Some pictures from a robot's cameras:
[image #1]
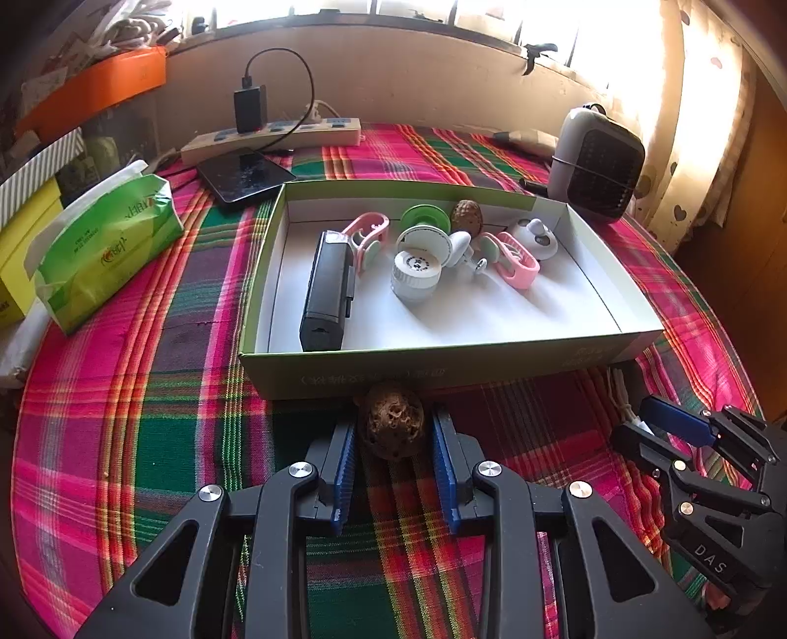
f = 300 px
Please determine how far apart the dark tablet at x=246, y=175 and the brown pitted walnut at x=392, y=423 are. about 11.1 inches
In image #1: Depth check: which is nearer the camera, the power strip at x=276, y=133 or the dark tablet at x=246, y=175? the dark tablet
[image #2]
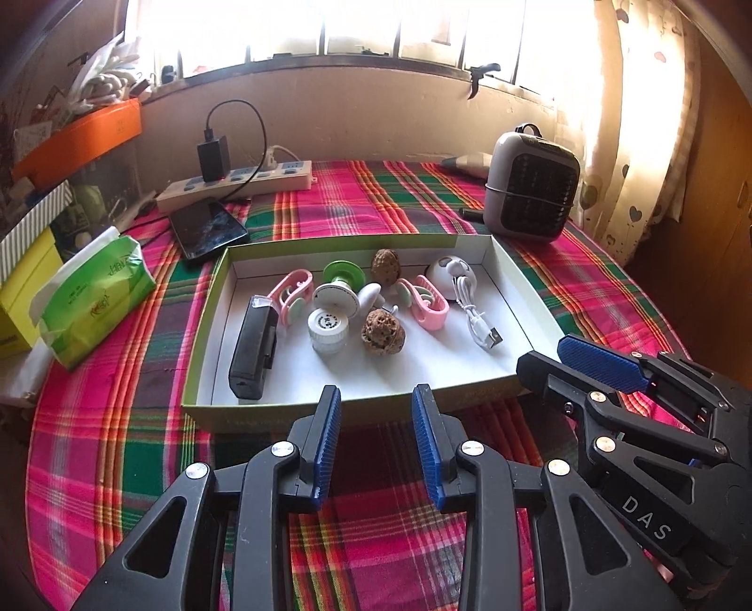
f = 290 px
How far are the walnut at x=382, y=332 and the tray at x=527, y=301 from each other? about 5.0 inches
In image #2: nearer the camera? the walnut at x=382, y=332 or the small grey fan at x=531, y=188 the walnut
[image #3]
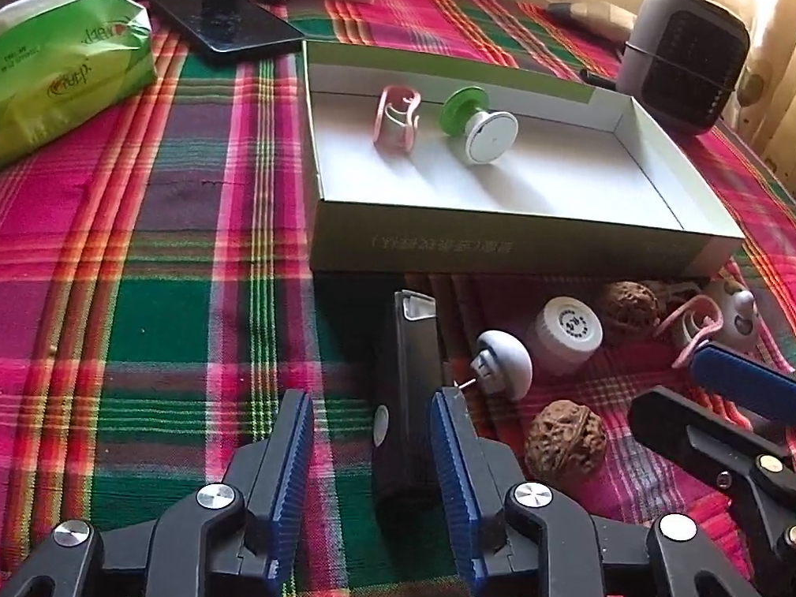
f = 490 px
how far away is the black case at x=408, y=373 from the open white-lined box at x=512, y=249 about 3.2 inches
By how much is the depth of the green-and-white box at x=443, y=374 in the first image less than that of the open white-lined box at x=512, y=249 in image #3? 2.7 inches
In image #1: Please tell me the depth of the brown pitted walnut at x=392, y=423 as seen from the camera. about 4.0 inches
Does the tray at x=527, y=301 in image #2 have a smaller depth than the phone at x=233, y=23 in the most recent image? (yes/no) yes
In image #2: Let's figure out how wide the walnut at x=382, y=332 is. about 1.1 inches
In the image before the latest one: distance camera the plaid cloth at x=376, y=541 about 4.6 inches
